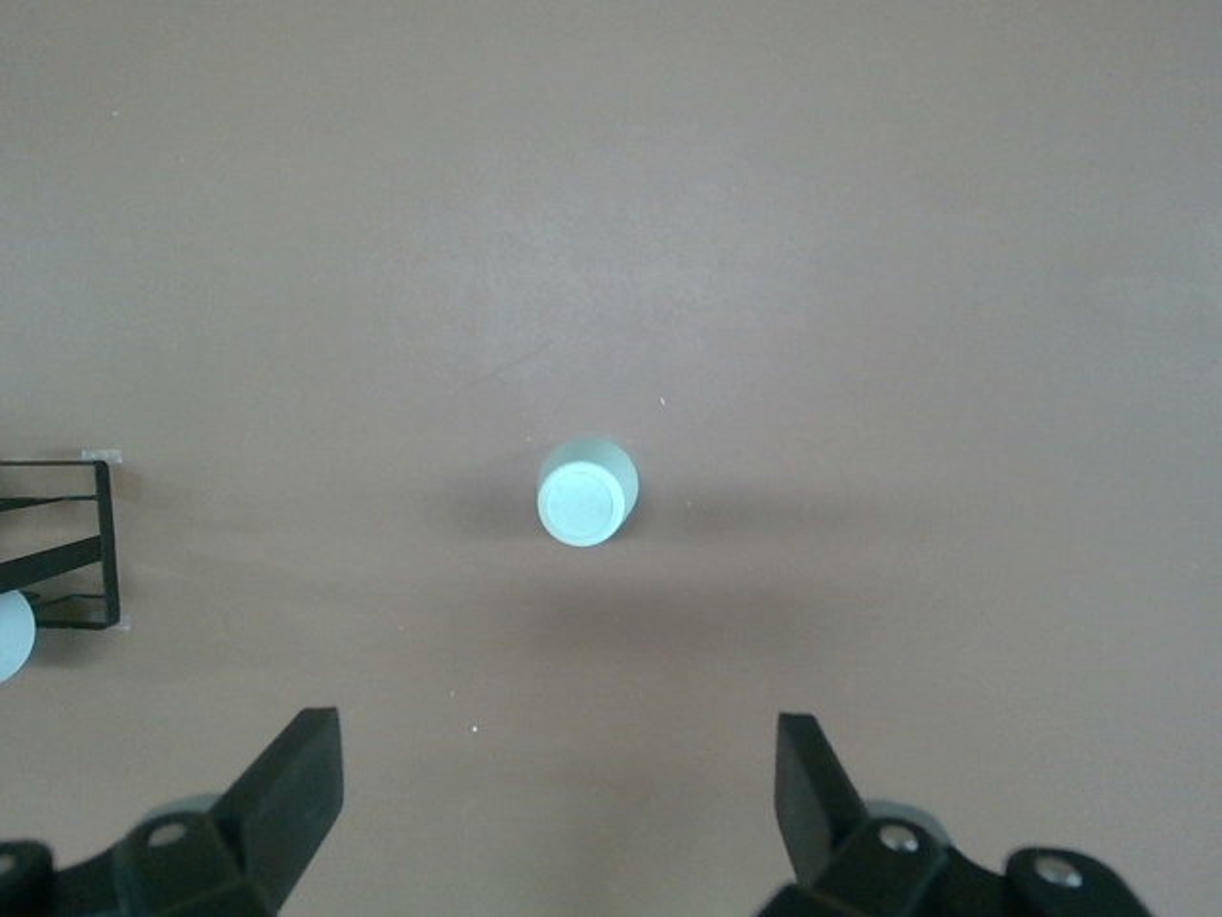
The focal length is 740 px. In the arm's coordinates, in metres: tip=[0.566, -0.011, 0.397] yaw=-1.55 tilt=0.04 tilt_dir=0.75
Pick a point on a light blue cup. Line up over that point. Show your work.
Light blue cup: pixel (587, 478)
Spot straight below the gripper: (606, 510)
Gap right in the picture ≈ -0.012 m
Gap up in the picture ≈ 0.022 m
Picture right, in the arm's axes = (cos(yaw), sin(yaw)) = (cos(-1.55), sin(-1.55)) = (0.021, -1.000)
Picture up, in the arm's axes = (-sin(yaw), cos(yaw)) = (1.000, 0.021)
Move = gap right * picture right + gap up * picture up = -0.012 * (0.021, -1.000) + 0.022 * (1.000, 0.021) = (0.022, 0.012) m
New position = tip + move = (0.566, -0.011) + (0.022, 0.012) = (0.588, 0.001) m
Distance to move = sqrt(0.022^2 + 0.012^2) = 0.025 m
Lined up to begin with (within 0.02 m)? 0.025 >= 0.02, so no
